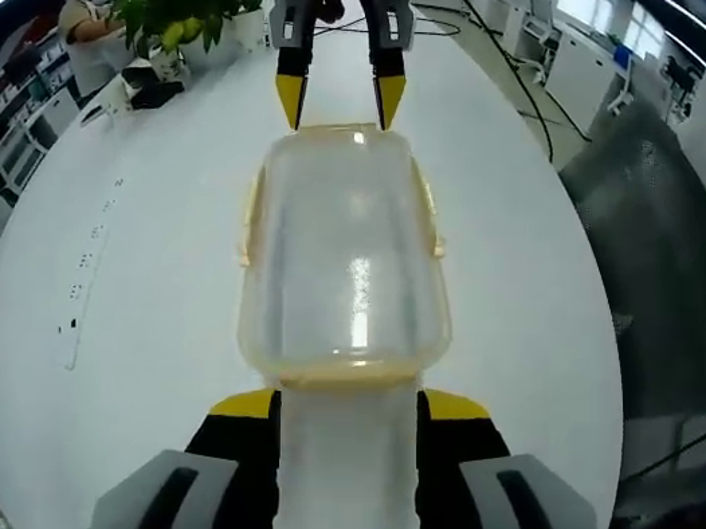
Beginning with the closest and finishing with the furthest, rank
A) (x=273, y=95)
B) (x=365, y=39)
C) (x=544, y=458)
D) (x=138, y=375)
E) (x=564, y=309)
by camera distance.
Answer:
(x=544, y=458)
(x=138, y=375)
(x=564, y=309)
(x=273, y=95)
(x=365, y=39)

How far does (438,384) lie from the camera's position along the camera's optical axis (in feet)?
0.61

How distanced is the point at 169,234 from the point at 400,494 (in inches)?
12.17

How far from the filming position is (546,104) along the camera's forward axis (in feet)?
6.29

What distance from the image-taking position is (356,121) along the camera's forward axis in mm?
322

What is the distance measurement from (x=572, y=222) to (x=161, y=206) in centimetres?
47.3

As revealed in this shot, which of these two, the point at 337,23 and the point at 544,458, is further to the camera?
the point at 337,23

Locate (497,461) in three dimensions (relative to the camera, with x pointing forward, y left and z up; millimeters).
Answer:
(55, -39, -53)

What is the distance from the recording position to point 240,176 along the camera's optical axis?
0.28 meters

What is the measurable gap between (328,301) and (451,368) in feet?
0.34

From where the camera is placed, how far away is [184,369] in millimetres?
188

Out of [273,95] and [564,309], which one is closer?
[564,309]

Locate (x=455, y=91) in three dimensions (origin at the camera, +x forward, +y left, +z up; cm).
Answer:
(37.1, -16.4, 27.4)

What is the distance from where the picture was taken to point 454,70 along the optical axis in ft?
1.37

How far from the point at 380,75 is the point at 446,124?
0.626 ft

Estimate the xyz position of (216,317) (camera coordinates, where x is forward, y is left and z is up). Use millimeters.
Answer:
(209, 110, -43)

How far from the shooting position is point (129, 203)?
273mm

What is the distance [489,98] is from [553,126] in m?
2.22

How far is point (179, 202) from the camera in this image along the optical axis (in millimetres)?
268

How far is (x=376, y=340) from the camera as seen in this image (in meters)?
0.19

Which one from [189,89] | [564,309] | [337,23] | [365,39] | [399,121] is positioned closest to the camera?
[564,309]

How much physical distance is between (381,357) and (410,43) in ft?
0.74

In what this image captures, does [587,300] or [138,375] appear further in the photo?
[587,300]
